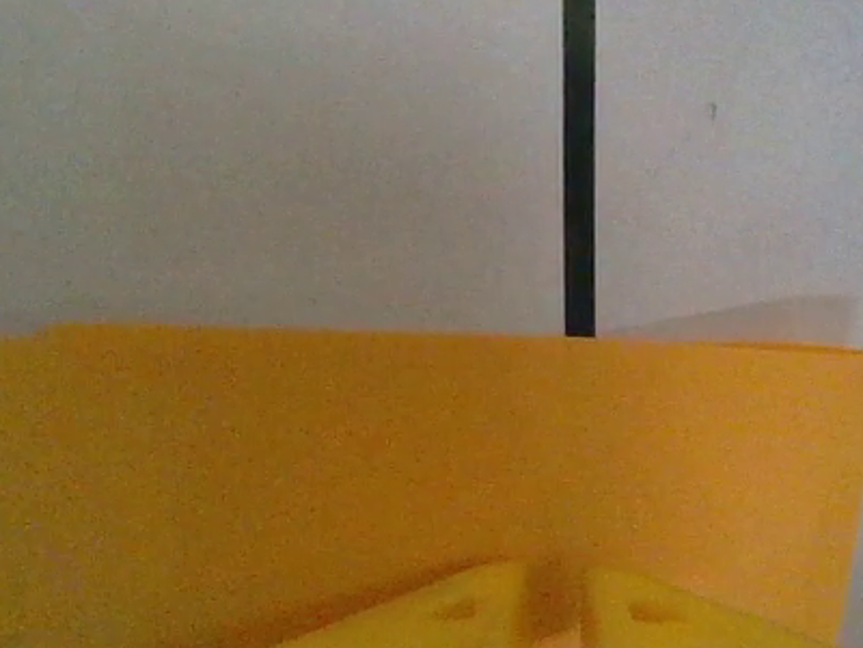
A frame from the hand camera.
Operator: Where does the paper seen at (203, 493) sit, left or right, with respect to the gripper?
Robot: The paper seen at (203, 493)? left.
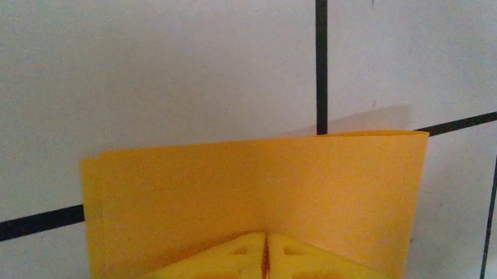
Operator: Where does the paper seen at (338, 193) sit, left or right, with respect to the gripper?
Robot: The paper seen at (338, 193)? right.
